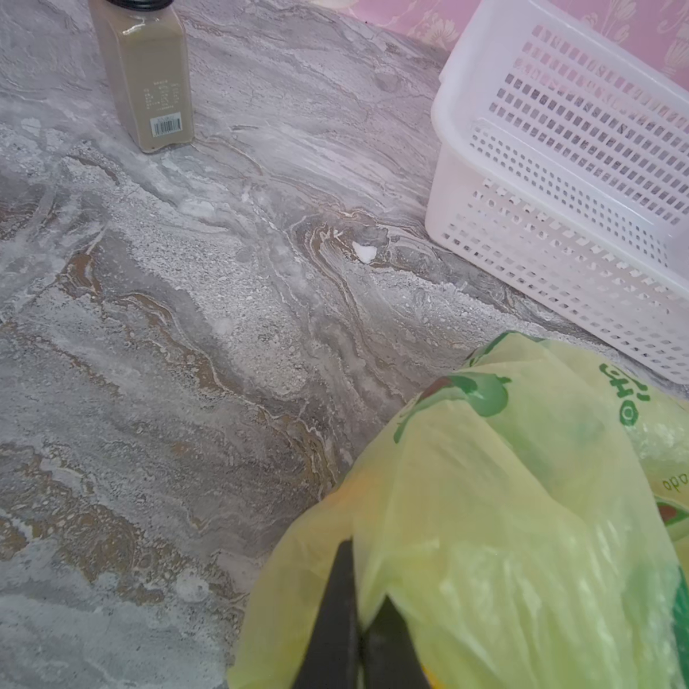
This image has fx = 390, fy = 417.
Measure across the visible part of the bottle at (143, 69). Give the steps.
Actual size ~ 5.2 cm
Edge pixels: (108, 79), (187, 58)
Apparent size = sqrt((187 - 108)**2 + (79 - 58)**2) = 82 px
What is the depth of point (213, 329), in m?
0.25
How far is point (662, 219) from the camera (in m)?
0.44
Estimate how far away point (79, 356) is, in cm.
22.2
